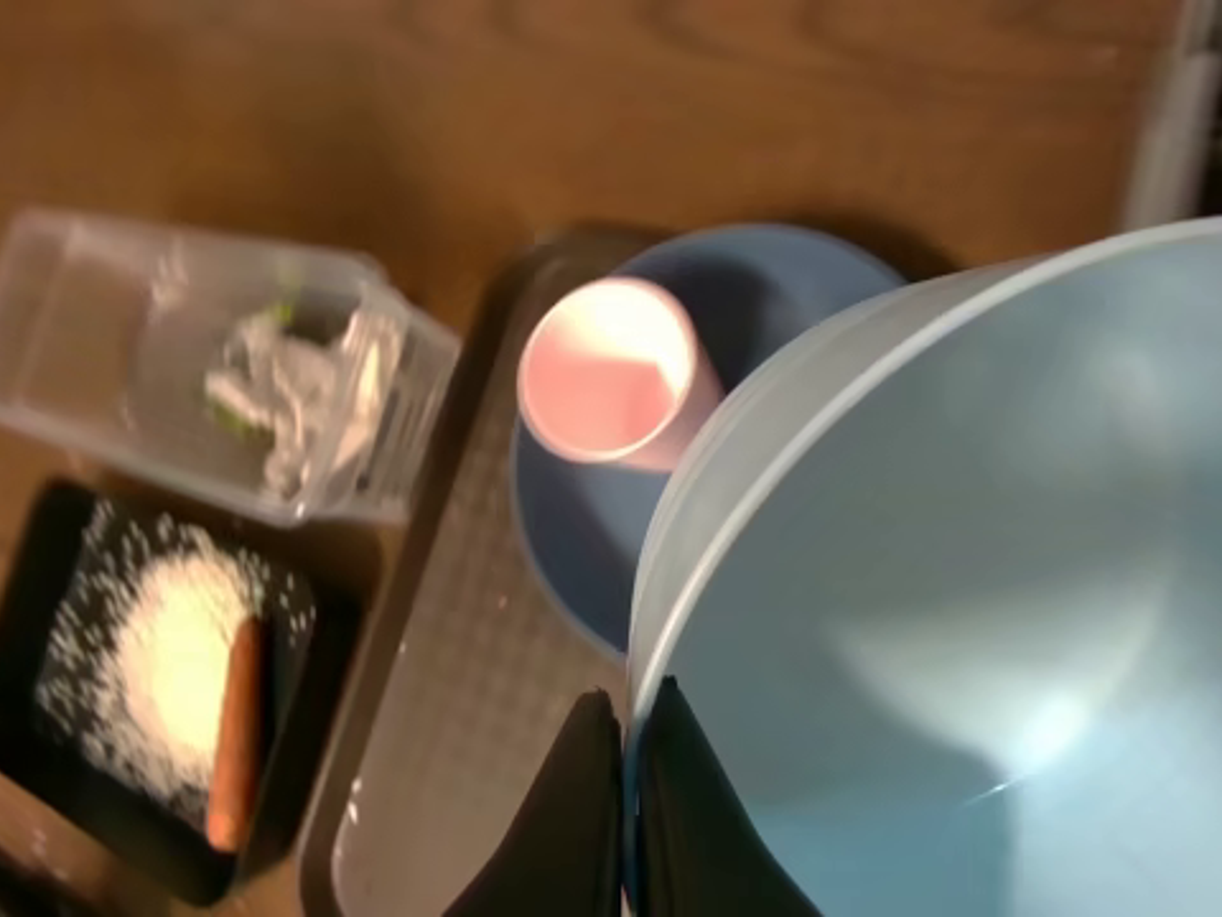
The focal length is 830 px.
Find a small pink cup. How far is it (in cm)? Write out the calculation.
Position in the image: (619, 380)
Edge pixels: (564, 456), (673, 299)
Size in pixels = sqrt((673 - 564)^2 + (456 - 299)^2) = 191 px
Real size ≈ 7.8 cm
Distance from the camera = focal length * real size / size in pixels = 830 * 7.8 / 191 = 33.9 cm
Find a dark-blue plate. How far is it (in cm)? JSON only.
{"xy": [759, 278], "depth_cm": 39.1}
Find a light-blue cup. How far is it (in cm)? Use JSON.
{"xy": [976, 711], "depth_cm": 14.5}
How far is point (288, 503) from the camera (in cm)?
38.5
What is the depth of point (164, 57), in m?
0.67
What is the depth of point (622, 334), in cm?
34.6
